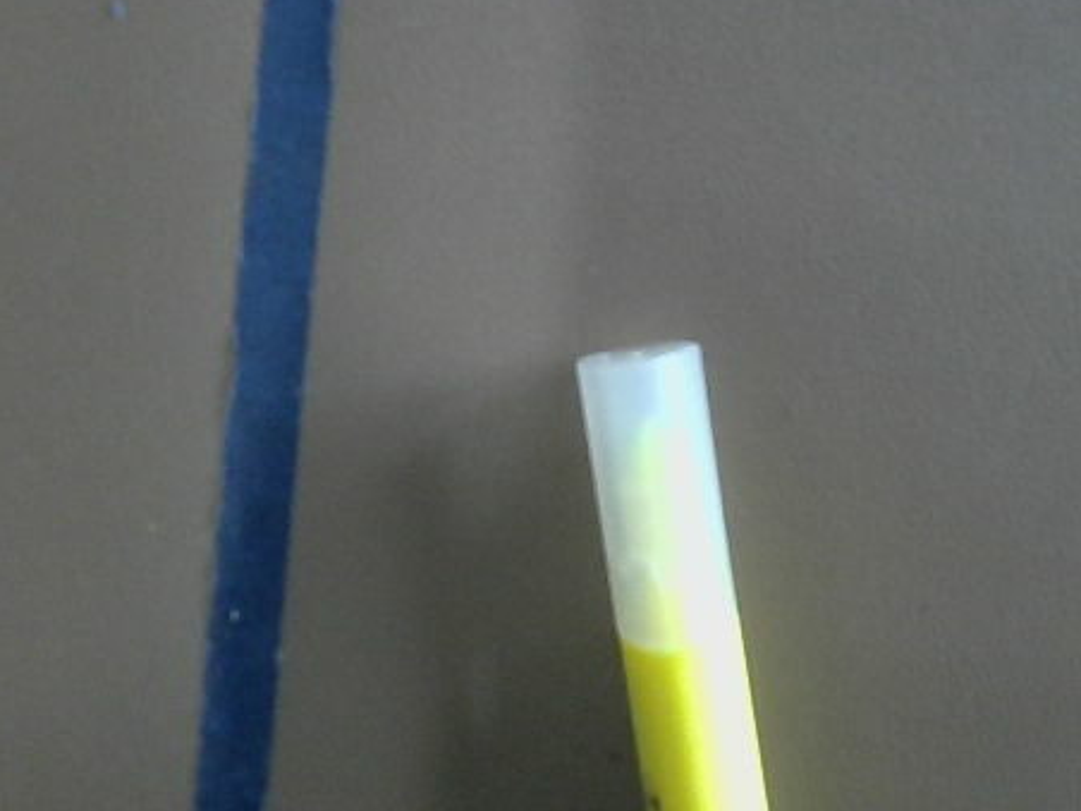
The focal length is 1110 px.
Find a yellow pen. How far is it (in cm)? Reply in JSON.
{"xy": [642, 395], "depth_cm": 13.6}
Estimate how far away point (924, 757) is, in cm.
14.8
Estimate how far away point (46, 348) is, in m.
0.146
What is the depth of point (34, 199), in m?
0.145
